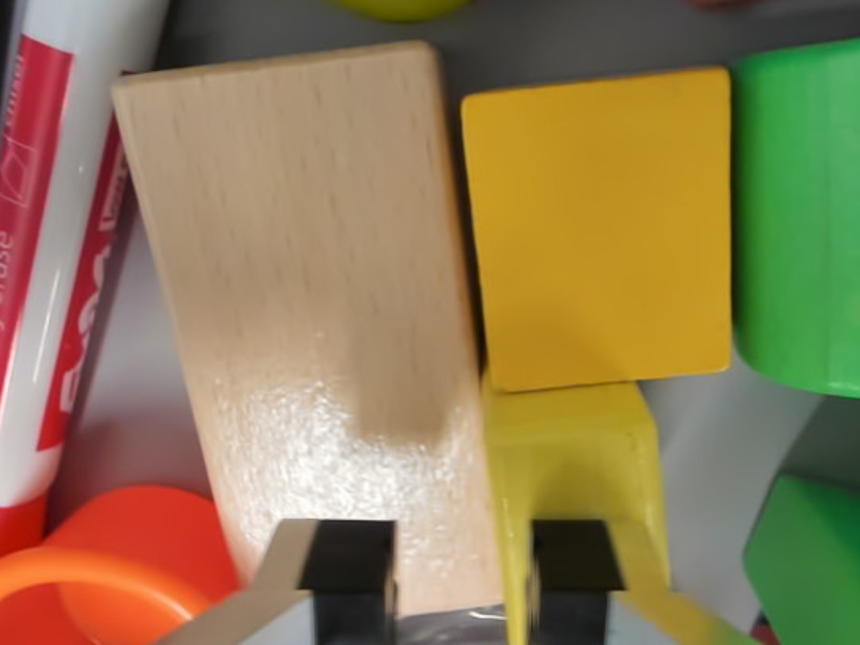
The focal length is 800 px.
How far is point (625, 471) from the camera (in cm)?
10.3
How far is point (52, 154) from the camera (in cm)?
11.8
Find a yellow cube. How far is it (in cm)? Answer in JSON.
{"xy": [599, 179], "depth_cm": 10.3}
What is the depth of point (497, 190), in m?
0.10
